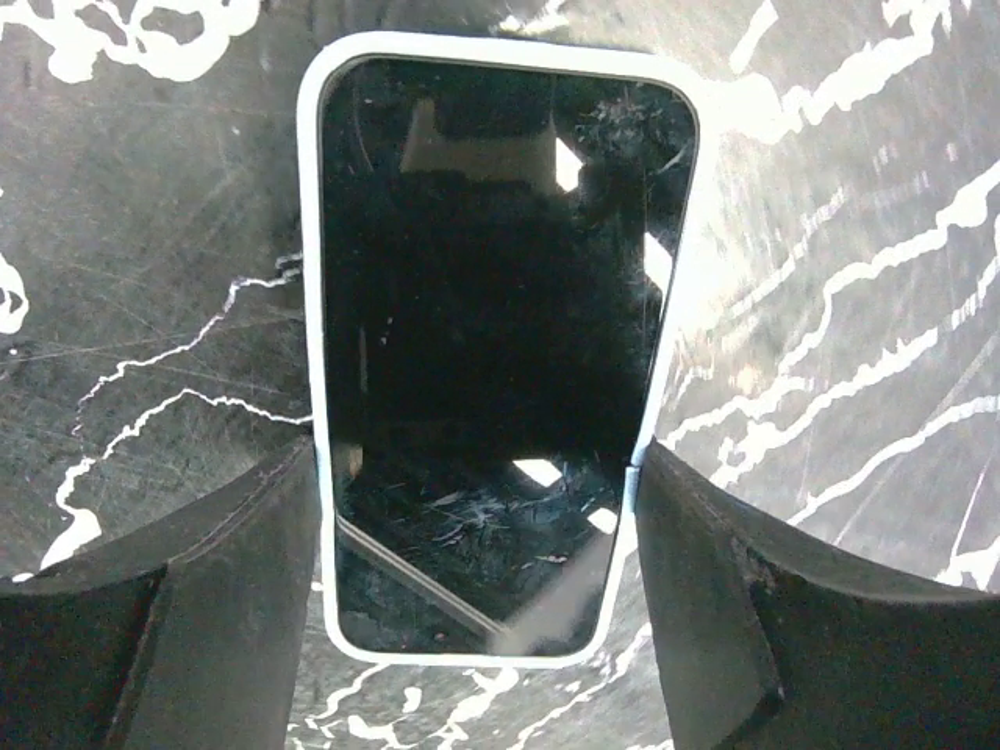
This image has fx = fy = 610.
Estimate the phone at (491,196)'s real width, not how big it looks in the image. about 7.1 cm
